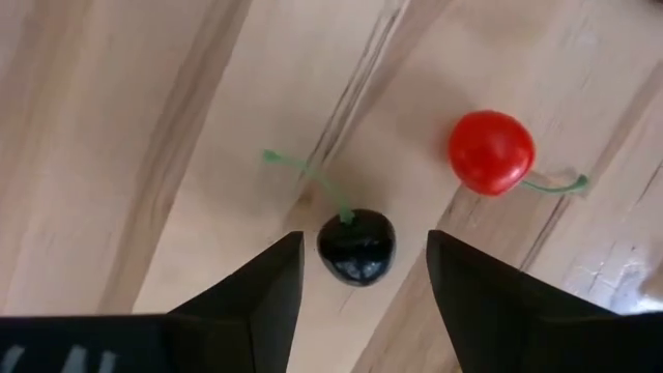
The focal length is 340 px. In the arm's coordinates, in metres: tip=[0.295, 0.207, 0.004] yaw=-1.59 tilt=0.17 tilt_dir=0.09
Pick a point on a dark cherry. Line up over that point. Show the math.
Dark cherry: pixel (354, 246)
Spot straight below the gripper: (370, 244)
Gap right in the image ≈ -0.005 m
Gap up in the image ≈ 0.002 m
Image right, in the arm's axes = (cos(yaw), sin(yaw)) = (cos(-1.59), sin(-1.59)) = (-0.019, -1.000)
Image up, in the arm's axes = (-sin(yaw), cos(yaw)) = (1.000, -0.019)
Move = gap right × image right + gap up × image up = -0.005 × (-0.019, -1.000) + 0.002 × (1.000, -0.019) = (0.002, 0.005) m
New position = tip + move = (0.295, 0.207) + (0.002, 0.005) = (0.297, 0.212) m
Distance to move = √(0.002² + 0.005²) = 0.005 m
Already lined up (within 0.02 m)? 0.005 < 0.02, so yes
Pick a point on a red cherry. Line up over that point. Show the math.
Red cherry: pixel (492, 151)
Spot straight below the gripper: (370, 244)
Gap right in the image ≈ 0.034 m
Gap up in the image ≈ 0.031 m
Image right, in the arm's axes = (cos(yaw), sin(yaw)) = (cos(-1.59), sin(-1.59)) = (-0.019, -1.000)
Image up, in the arm's axes = (-sin(yaw), cos(yaw)) = (1.000, -0.019)
Move = gap right × image right + gap up × image up = 0.034 × (-0.019, -1.000) + 0.031 × (1.000, -0.019) = (0.030, -0.035) m
New position = tip + move = (0.295, 0.207) + (0.030, -0.035) = (0.325, 0.172) m
Distance to move = √(0.030² + (-0.035)²) = 0.046 m
Already lined up (within 0.02 m)? 0.046 ≥ 0.02, so no
